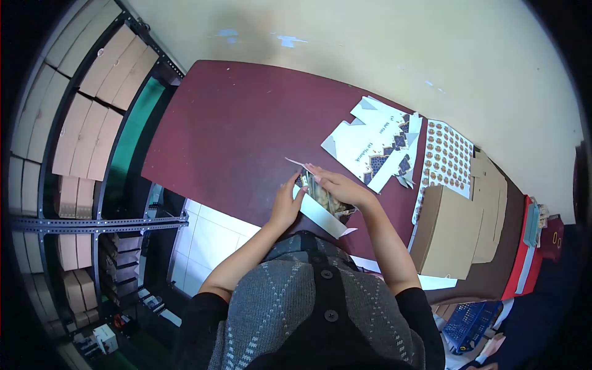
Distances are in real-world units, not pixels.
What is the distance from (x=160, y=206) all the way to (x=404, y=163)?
5.623 feet

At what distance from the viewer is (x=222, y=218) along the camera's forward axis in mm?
1371

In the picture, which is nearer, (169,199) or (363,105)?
(363,105)

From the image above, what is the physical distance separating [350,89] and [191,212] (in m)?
1.47

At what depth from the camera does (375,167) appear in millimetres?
639

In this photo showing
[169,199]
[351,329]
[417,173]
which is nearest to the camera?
[351,329]

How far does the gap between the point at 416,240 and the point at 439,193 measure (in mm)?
185

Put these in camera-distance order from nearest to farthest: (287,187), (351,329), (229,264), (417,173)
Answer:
(351,329) < (229,264) < (287,187) < (417,173)

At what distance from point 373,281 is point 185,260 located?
1623 mm

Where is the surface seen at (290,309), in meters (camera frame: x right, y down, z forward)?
(-0.012, 0.161, 0.213)

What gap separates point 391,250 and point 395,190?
0.34 meters

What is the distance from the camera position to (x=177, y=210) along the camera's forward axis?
1246 millimetres

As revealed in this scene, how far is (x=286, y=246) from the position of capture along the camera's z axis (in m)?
0.48

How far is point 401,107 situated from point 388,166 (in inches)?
11.06

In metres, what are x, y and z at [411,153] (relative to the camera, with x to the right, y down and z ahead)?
(0.438, -0.135, 0.639)

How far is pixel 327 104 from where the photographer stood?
683 millimetres

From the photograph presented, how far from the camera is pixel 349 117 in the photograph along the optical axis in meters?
0.67

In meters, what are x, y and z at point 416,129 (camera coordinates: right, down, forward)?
(0.487, -0.241, 0.650)

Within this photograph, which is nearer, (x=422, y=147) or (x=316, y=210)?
(x=316, y=210)

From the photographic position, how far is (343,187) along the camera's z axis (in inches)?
16.26

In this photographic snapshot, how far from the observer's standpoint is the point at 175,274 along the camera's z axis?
137.9 centimetres

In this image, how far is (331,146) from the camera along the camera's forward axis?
0.66 m
